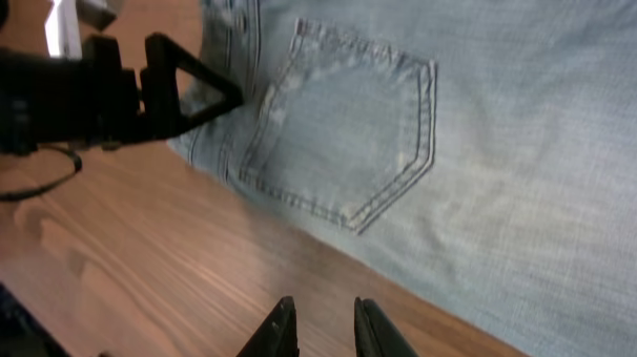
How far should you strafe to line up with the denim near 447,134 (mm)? In the left-right direction, the denim near 447,134 is displaced from the claw by 74 millimeters right.
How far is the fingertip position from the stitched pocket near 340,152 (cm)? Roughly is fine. The distance from the fingertips to the stitched pocket near 340,152 is 17 centimeters.
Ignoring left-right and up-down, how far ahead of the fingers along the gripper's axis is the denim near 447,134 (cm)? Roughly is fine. The denim near 447,134 lies ahead of the gripper tips, along the gripper axis, by 15 centimeters.
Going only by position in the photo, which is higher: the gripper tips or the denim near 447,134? In the photo, the denim near 447,134 appears higher than the gripper tips.
